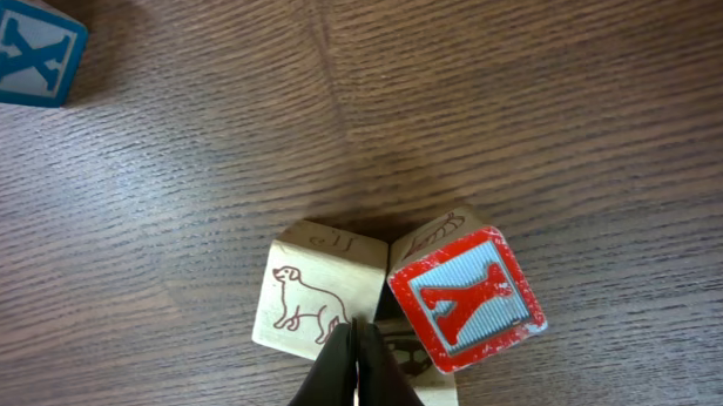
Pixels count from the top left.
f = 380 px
[INFO] camera range to the spot at (715, 174) (cm): 11.0
[INFO] lens-to-spot at (326, 292) distance (cm): 9.6
[INFO] the spot at (466, 173) depth (from camera) (cm): 11.7
[INFO] lens-to-spot at (586, 298) distance (cm): 12.0
